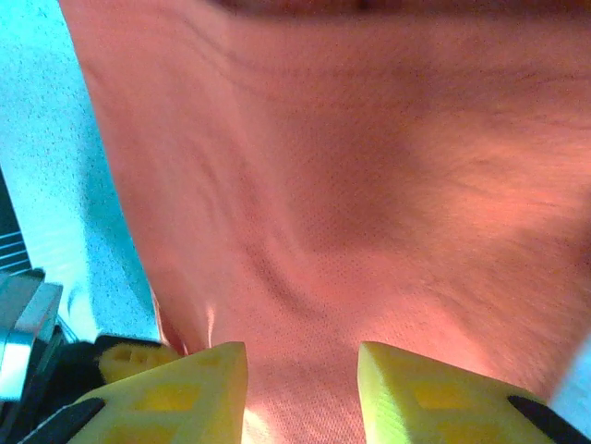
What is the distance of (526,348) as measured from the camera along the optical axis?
0.330 ft

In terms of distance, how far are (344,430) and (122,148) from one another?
0.212 m

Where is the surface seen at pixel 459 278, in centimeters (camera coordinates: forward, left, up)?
(10.8, -4.9, -1.6)

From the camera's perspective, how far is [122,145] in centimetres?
23.6

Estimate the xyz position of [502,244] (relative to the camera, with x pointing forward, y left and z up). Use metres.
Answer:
(0.097, -0.056, -0.005)

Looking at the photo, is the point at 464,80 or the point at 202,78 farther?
the point at 202,78

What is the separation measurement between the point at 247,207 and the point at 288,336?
0.206ft

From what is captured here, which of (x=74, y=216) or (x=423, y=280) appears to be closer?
(x=423, y=280)

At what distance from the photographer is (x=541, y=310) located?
0.095 meters

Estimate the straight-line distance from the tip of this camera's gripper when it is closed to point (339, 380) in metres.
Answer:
0.075

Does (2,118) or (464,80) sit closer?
(464,80)

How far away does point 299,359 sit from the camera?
6.66 inches

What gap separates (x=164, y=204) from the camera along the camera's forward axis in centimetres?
21.6

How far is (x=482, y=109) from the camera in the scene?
3.57 inches

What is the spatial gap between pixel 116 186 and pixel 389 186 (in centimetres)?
21.8

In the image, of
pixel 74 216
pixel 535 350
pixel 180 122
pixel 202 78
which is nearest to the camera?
pixel 535 350

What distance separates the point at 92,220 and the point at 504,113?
329 millimetres

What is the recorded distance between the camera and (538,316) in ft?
0.316

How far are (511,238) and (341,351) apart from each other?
8.5cm

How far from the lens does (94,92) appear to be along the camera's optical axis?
238 millimetres

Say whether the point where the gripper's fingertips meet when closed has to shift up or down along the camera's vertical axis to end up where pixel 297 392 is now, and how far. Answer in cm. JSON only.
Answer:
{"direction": "down", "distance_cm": 4.7}

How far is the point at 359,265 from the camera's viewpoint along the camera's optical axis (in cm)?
13.2

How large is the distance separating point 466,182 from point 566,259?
3.0cm

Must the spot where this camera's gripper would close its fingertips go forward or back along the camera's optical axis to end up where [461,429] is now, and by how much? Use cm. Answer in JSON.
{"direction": "back", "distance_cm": 3.4}

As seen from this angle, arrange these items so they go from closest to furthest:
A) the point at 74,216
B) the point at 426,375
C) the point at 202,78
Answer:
the point at 426,375, the point at 202,78, the point at 74,216

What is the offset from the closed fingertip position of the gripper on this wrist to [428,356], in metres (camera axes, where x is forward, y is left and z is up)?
(0.030, -0.044, -0.010)

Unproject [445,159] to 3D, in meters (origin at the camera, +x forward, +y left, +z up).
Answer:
(0.100, -0.041, 0.018)
